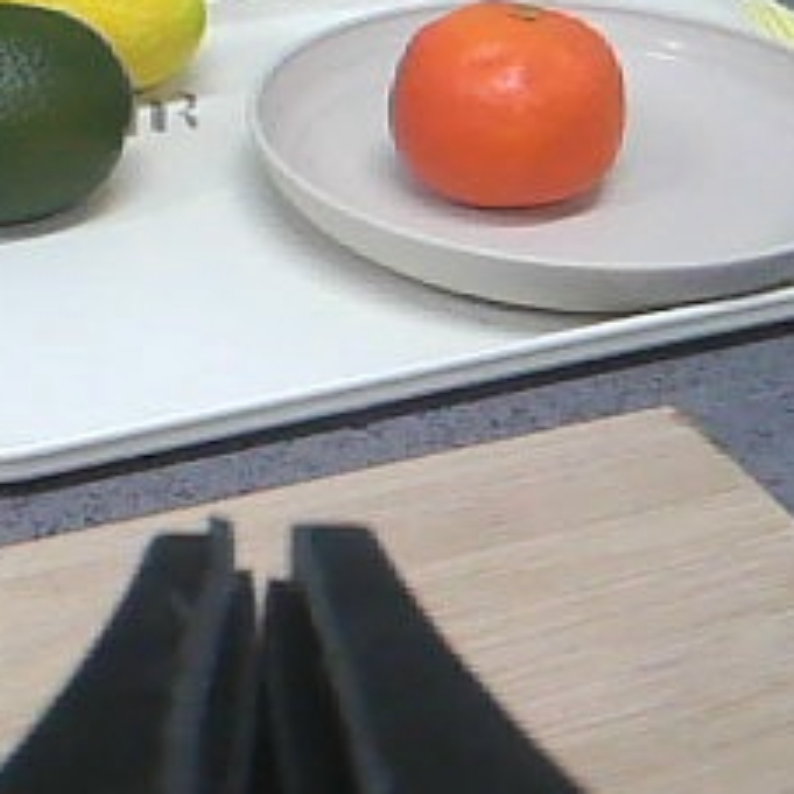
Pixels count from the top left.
The orange located at <508, 99> has a width of 0.068 metres.
